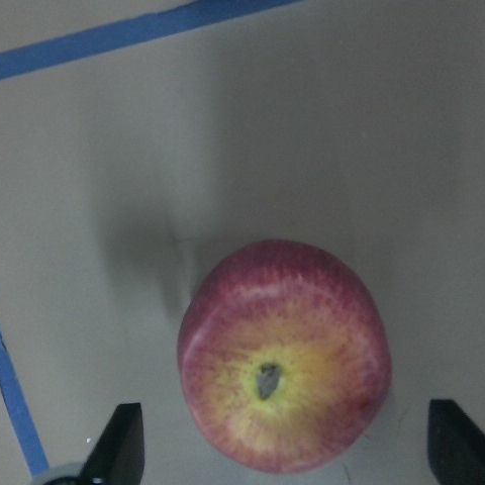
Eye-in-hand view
> In a straight line, how far is the apple near column 285, row 363 from the fingertips, in m? Digits only.
0.020
